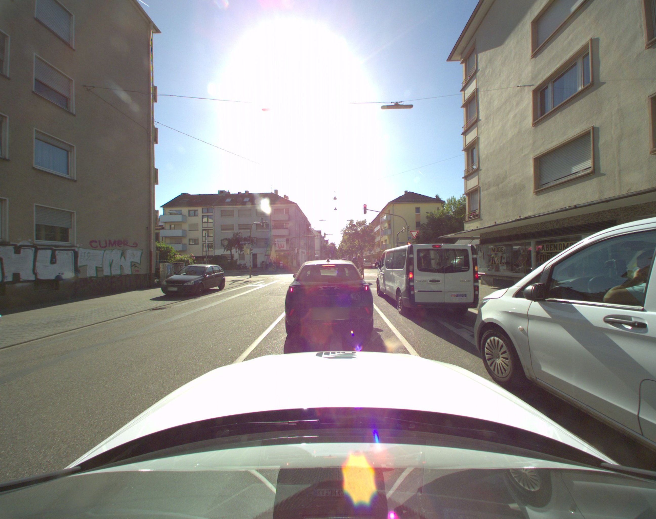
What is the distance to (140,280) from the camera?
13.7 m

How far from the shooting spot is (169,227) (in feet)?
158

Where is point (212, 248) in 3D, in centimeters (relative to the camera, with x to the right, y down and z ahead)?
(-2533, -204, 5166)

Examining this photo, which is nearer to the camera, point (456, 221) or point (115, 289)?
point (115, 289)

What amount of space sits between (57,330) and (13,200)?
243 inches

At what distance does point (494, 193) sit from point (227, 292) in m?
14.6

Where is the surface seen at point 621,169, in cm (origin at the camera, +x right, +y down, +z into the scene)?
(829, -249, 703)

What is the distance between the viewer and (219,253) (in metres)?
47.4

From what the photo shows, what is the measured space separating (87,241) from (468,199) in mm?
20004

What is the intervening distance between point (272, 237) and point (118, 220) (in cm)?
3500

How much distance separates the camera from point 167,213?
47829 mm

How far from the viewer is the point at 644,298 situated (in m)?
1.67

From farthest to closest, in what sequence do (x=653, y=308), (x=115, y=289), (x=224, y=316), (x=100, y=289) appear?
(x=115, y=289) > (x=100, y=289) > (x=224, y=316) > (x=653, y=308)

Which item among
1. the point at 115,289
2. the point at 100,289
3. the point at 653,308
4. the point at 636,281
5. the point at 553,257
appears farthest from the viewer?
the point at 115,289

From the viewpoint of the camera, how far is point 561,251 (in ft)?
7.76

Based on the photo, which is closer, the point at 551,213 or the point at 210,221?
the point at 551,213

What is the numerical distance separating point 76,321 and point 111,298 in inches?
171

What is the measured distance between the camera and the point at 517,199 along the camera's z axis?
1101 centimetres

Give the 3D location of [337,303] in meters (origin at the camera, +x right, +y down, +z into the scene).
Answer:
(0.10, 0.83, 4.56)

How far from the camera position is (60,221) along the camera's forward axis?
32.4 feet

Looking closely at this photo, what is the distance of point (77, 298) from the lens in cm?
1045

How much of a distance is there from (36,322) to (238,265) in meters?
37.9

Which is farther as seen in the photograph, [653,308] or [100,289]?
[100,289]
